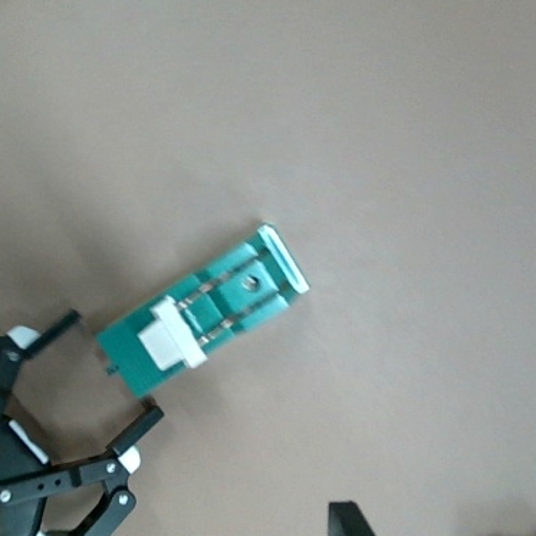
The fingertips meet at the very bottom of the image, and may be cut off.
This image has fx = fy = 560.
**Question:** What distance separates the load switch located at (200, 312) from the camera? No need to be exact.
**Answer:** From where the picture was taken, the load switch located at (200, 312) is about 31 centimetres away.

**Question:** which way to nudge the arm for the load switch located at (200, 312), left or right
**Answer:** With the gripper as reference, the load switch located at (200, 312) sits to the right.

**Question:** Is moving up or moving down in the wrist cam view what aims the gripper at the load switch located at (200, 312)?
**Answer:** To point right at the load switch located at (200, 312), the image-frame shift for the gripper is up.

